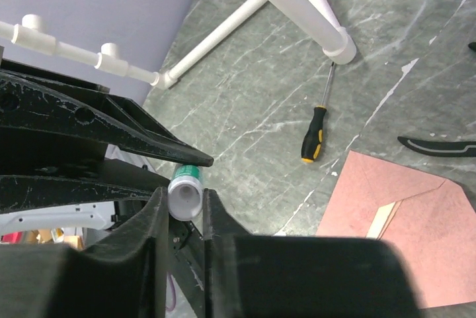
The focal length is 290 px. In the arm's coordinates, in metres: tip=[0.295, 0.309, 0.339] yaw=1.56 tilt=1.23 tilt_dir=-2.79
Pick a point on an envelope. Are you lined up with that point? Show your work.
Envelope: pixel (398, 219)
Going straight down, the gripper lands at: (373, 208)
Error right in the image: about 0.025 m
Error up in the image: about -0.014 m
Image right, in the arm's axes = (cos(yaw), sin(yaw)) = (cos(1.56), sin(1.56)) = (0.011, 1.000)
Image up, in the arm's axes = (-sin(yaw), cos(yaw)) = (-1.000, 0.011)
Move = error right * image right + error up * image up = 0.025 * (0.011, 1.000) + (-0.014) * (-1.000, 0.011) = (0.014, 0.025) m
Goal = tip + move = (0.295, 0.309) + (0.014, 0.025) = (0.309, 0.334) m
Length of the move = sqrt(0.014^2 + 0.025^2) = 0.029 m
Lined up (within 0.02 m)? 0.029 >= 0.02, so no
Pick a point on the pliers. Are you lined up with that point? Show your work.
Pliers: pixel (445, 146)
Going straight down, the gripper lands at: (373, 208)
Error right in the image: about 0.083 m
Error up in the image: about 0.067 m
Image right, in the arm's axes = (cos(yaw), sin(yaw)) = (cos(1.56), sin(1.56)) = (0.011, 1.000)
Image up, in the arm's axes = (-sin(yaw), cos(yaw)) = (-1.000, 0.011)
Move = error right * image right + error up * image up = 0.083 * (0.011, 1.000) + 0.067 * (-1.000, 0.011) = (-0.066, 0.084) m
Goal = tip + move = (0.295, 0.309) + (-0.066, 0.084) = (0.229, 0.393) m
Length of the move = sqrt((-0.066)^2 + 0.084^2) = 0.107 m
Lined up (within 0.02 m)? 0.107 >= 0.02, so no
